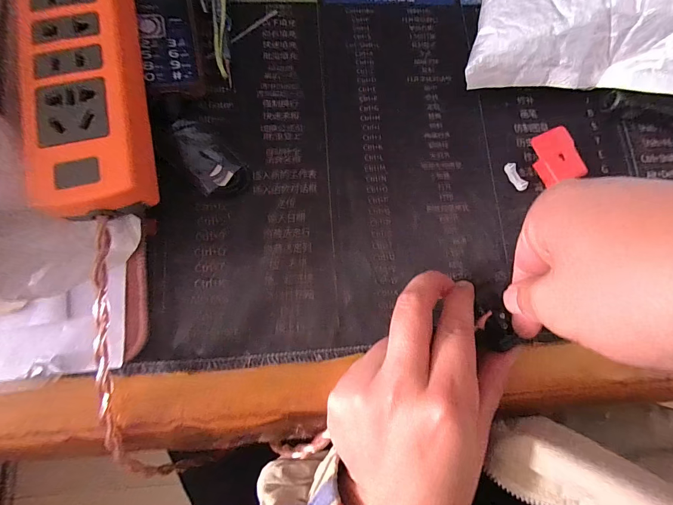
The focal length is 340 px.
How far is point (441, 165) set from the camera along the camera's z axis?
0.243m

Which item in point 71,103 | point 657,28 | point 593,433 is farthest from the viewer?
point 593,433

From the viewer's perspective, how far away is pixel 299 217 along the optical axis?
0.227 metres

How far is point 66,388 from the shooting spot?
0.197 meters

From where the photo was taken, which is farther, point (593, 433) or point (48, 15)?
point (593, 433)

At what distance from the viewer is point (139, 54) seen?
20.7 centimetres

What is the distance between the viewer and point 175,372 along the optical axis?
20.2cm

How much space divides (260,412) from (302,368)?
0.118 feet

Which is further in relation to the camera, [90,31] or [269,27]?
[269,27]

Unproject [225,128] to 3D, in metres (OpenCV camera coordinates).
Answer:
(-0.076, -0.084, 0.232)

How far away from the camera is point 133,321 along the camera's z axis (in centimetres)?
20.3

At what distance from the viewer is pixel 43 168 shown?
0.169m

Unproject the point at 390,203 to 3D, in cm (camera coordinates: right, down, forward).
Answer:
(3.7, -3.4, 23.5)

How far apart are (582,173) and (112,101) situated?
294mm

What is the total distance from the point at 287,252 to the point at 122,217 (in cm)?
9.8

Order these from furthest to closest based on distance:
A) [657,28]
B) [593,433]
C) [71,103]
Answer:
1. [593,433]
2. [657,28]
3. [71,103]

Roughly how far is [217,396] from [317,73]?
0.749 ft

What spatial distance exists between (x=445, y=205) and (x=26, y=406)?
280mm

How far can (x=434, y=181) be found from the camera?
240 millimetres

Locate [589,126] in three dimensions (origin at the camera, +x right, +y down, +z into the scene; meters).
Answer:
(0.191, -0.095, 0.257)

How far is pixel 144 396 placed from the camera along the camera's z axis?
0.201m

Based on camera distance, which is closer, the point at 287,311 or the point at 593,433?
the point at 287,311

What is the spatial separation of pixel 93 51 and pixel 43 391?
191mm
